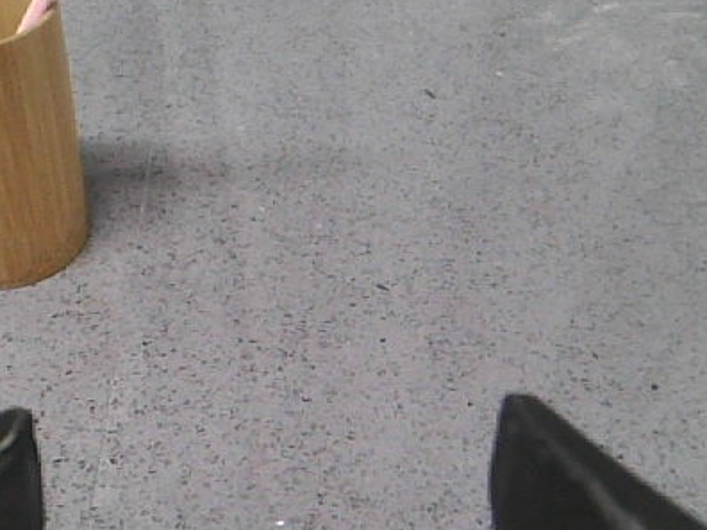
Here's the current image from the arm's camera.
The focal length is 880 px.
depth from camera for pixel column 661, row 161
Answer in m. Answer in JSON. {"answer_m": 0.522}
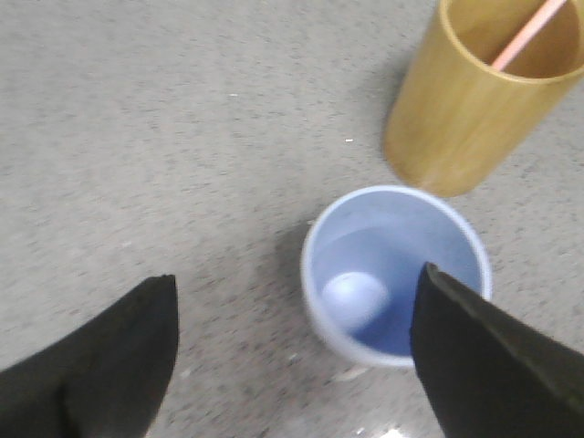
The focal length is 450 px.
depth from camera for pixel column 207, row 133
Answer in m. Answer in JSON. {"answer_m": 0.334}
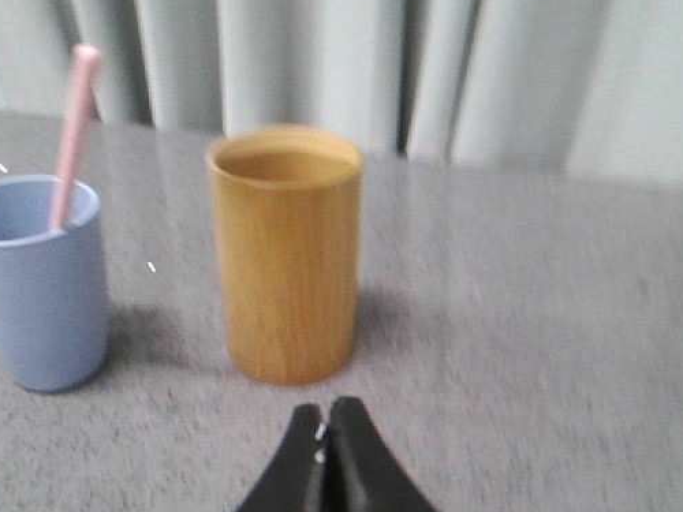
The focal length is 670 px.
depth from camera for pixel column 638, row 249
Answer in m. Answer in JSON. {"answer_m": 0.550}
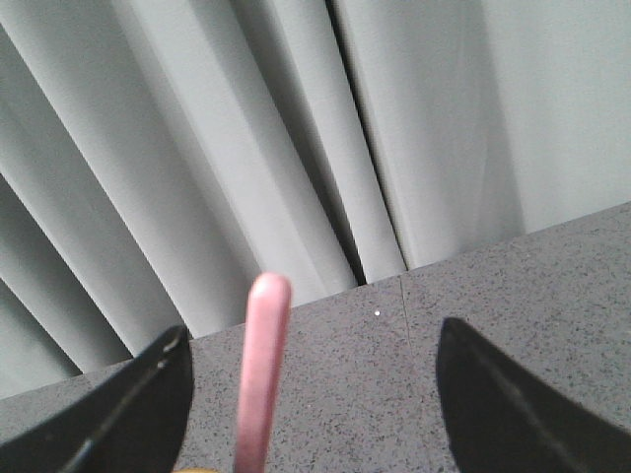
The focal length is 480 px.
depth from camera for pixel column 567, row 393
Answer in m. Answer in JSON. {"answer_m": 0.287}
